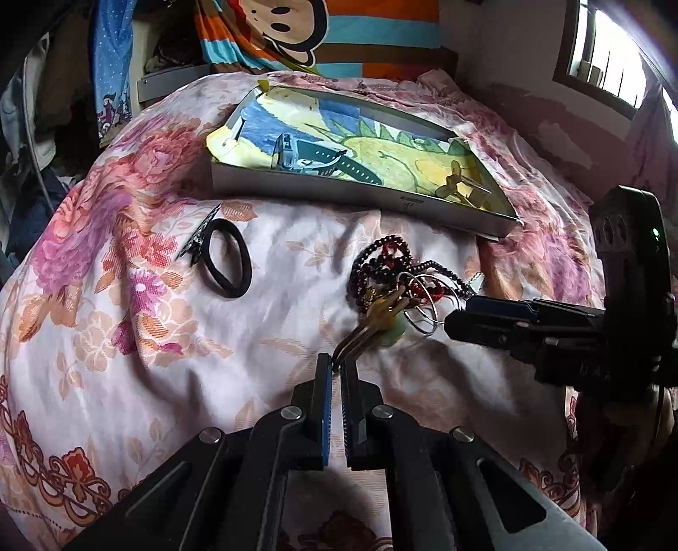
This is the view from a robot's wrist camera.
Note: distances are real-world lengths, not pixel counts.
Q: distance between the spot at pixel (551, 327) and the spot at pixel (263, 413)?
135 millimeters

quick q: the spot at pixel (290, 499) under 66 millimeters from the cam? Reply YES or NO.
NO

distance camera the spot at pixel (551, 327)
88 millimeters

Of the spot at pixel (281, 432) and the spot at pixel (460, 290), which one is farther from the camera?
The spot at pixel (460, 290)

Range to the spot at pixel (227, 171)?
186 millimeters

